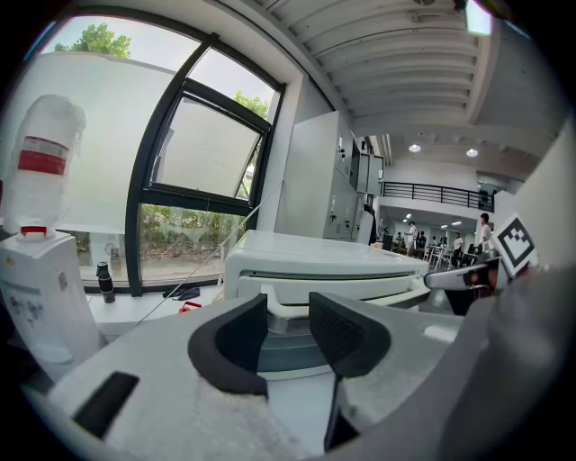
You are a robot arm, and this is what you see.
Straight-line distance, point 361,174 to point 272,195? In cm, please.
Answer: 88.6
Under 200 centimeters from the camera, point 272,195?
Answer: Yes.
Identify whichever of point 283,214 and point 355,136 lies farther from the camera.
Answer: point 355,136
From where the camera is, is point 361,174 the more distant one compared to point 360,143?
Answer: No.
